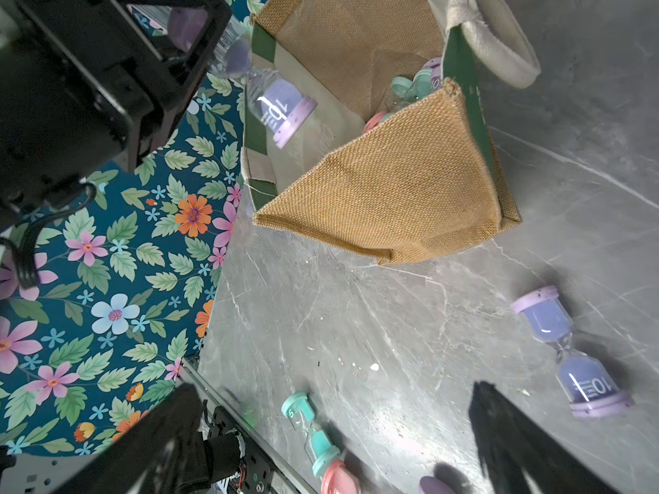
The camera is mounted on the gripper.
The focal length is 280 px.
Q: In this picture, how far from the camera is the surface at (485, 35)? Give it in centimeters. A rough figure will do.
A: around 17 cm
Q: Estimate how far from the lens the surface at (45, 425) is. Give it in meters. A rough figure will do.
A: around 0.57 m
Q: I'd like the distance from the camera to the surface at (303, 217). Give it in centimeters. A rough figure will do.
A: around 27 cm
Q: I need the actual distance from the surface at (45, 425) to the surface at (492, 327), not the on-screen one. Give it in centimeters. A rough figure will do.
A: around 85 cm
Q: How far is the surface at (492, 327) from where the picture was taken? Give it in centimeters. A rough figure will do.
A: around 32 cm
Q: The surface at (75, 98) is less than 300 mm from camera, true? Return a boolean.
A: true
